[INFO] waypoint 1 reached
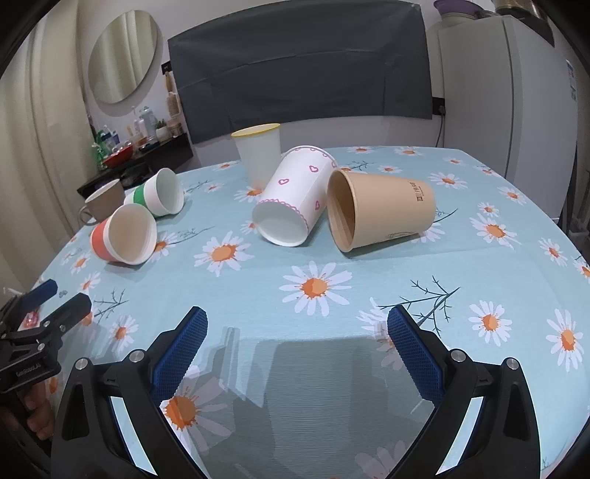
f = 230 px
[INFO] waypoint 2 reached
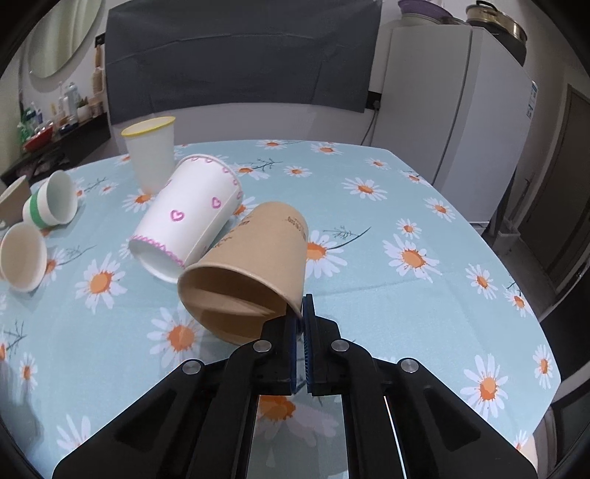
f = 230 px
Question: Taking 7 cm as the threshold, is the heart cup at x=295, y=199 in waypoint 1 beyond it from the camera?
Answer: Yes

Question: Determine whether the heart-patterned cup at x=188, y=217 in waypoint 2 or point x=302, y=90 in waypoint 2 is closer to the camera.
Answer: The heart-patterned cup at x=188, y=217 in waypoint 2 is nearer the lens.

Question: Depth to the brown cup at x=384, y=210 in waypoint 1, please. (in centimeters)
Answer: I'd estimate 15.8 cm.

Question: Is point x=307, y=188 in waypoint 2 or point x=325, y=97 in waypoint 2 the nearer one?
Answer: Point x=307, y=188 in waypoint 2, I think.

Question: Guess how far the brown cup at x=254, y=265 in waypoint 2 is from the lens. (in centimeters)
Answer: 9.6 cm.

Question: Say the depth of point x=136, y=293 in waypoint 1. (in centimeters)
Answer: 18.9 cm.

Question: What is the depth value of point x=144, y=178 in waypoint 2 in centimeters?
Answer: Looks like 23.4 cm.

